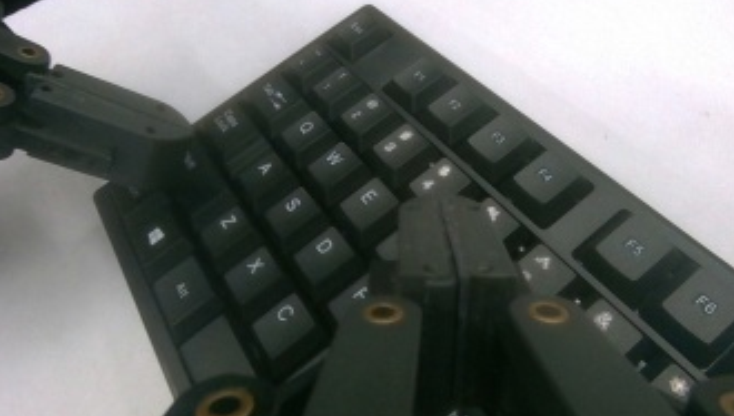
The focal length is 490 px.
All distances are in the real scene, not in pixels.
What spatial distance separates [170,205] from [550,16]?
16.2 cm

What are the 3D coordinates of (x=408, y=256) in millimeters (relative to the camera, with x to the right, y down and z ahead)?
(7, 8, 78)

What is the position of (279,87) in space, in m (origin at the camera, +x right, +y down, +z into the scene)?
(-0.032, -0.044, 0.177)

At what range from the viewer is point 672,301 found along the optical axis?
0.104m

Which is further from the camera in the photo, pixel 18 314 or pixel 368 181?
pixel 18 314

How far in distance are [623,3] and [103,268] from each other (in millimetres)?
224

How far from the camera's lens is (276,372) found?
0.409ft

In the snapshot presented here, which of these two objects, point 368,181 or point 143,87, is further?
point 143,87

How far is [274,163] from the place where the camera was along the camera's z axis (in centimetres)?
15.8

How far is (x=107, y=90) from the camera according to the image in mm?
146

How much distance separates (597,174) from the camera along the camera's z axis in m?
0.128

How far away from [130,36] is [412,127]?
0.612 feet

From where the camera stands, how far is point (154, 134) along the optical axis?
14.1 cm

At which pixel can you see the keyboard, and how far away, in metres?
(350, 121), 0.158 metres

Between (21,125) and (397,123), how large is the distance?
10.3 centimetres

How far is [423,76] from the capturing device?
0.524ft

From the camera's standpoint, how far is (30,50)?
0.139 m

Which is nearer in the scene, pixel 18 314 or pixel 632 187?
pixel 632 187
